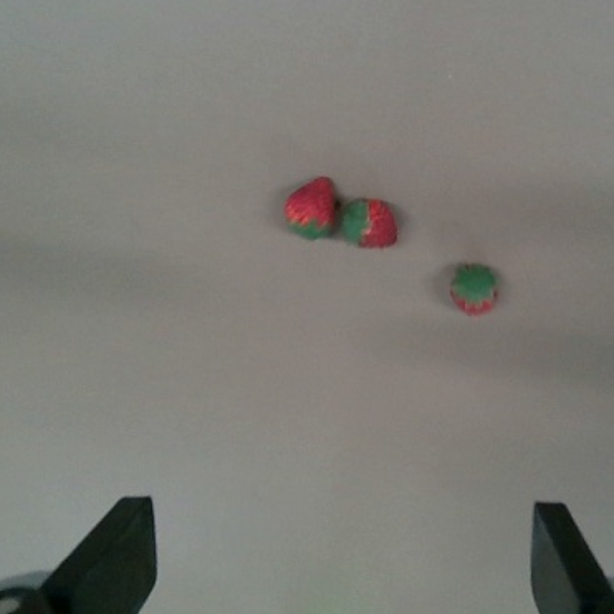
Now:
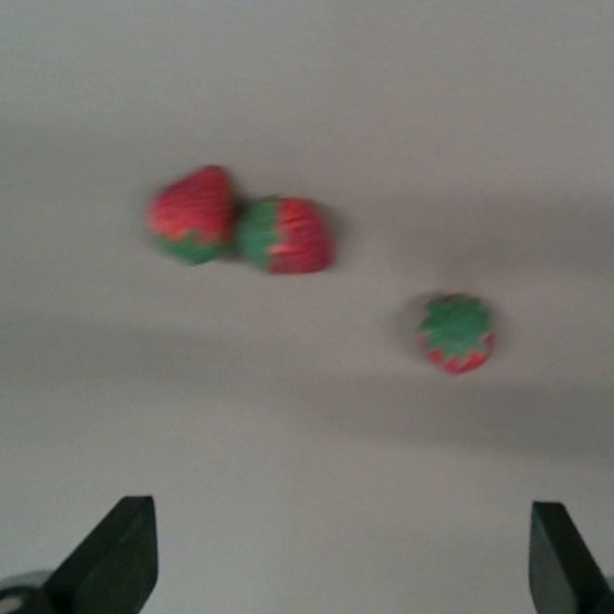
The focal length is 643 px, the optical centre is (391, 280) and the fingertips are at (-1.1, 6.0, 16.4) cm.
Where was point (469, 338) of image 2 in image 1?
[483, 291]
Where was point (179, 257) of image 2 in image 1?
[302, 236]
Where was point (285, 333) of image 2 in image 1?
[362, 286]
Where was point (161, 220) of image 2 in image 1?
[290, 213]
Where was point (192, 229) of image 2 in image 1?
[311, 218]
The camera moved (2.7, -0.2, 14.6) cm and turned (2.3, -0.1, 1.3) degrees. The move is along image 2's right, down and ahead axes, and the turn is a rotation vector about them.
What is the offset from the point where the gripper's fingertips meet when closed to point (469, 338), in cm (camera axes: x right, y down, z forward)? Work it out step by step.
Match in image 1: (483, 291)
Lens distortion: small, but the shift is too small to rely on once the turn is undone
Estimated depth ≈ 25.4 cm
Right of the camera = (x − centre x) × depth / focal length = (469 − 391) × 25.4 / 643 = 3.1 cm
Down from the camera = (y − centre y) × depth / focal length = (338 − 280) × 25.4 / 643 = 2.3 cm
Offset = (right, down, depth) − fingertips = (3.1, 2.3, 25.4) − (-1.1, 6.0, 16.4) = (4.2, -3.7, 9.0) cm
Between the fingers? no
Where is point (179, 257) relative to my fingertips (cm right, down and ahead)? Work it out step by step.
Match in image 1: (302, 236)
Lens distortion: small
Corrected for the turn = (302, 236) rotated by (-2.3, 0.1, -1.3) degrees = (303, 264)
Disparity in x = 303 − 179 = 124 px
Pixels from centre = 303 − 391 = -88 px
Depth = (focal length × move right − pixels from centre × move ahead) / disparity = (643 × 2.7 − (-88) × 14.6) / 124 = (1736.1 − (-1284.8)) / 124 = 3020.9 / 124 = 24.4 cm
Right of the camera = (x − centre x) × depth / focal length = (179 − 391) × 24.4 / 643 = -8.0 cm
Down from the camera = (y − centre y) × depth / focal length = (257 − 280) × 24.4 / 643 = -0.9 cm
Offset = (right, down, depth) − fingertips = (-8.0, -0.9, 24.4) − (-1.1, 6.0, 16.4) = (-6.9, -6.9, 8.0) cm
Between the fingers? no
